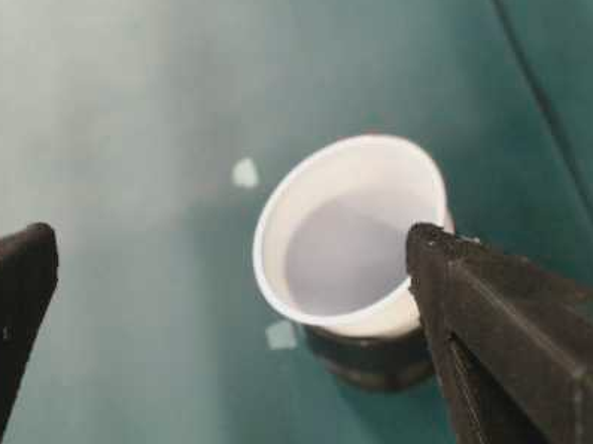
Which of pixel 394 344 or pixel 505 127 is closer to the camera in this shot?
pixel 394 344

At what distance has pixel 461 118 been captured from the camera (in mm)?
478

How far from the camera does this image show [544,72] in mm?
483

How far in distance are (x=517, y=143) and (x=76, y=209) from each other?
0.23m

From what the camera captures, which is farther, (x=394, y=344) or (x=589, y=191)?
(x=589, y=191)

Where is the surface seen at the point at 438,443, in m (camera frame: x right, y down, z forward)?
(0.061, 0.095, 0.400)

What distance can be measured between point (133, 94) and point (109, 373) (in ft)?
0.54

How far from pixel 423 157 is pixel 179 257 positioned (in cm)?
15.9

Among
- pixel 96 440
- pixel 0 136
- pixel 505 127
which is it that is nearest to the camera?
pixel 96 440

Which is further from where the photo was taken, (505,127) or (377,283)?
(505,127)

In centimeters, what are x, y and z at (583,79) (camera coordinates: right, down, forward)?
(14.5, -7.2, 47.7)

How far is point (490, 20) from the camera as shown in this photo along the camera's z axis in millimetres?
505

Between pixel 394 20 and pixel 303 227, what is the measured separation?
0.580ft

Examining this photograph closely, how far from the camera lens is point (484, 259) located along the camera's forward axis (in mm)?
101

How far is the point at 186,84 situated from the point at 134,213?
0.276 ft

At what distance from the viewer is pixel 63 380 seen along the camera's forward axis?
445 millimetres

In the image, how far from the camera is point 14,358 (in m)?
0.11

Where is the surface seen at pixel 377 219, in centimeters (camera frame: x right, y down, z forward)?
(3.4, -0.1, 40.1)

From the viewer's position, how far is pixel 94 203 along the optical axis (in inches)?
19.39

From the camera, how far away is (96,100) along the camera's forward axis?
1.727 feet

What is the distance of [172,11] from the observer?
54.9cm

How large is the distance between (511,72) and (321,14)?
11.2 cm

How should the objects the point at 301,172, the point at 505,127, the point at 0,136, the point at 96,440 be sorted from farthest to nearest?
the point at 0,136 → the point at 505,127 → the point at 96,440 → the point at 301,172
